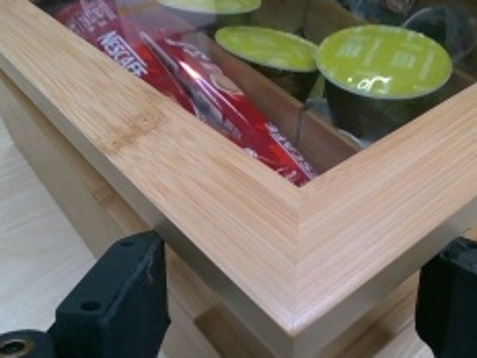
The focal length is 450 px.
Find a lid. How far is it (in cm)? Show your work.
Pixel: (379, 60)
Opposite edges: (317, 61), (449, 61)
Size in the image = 449 − 317 = 132 px
Actual size ≈ 5.2 cm
Distance from the camera = focal length × actual size ÷ size in the image = 450 × 5.2 ÷ 132 = 17.7 cm
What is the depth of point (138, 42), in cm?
17.9
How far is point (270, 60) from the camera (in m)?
0.18
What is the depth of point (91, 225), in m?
0.17
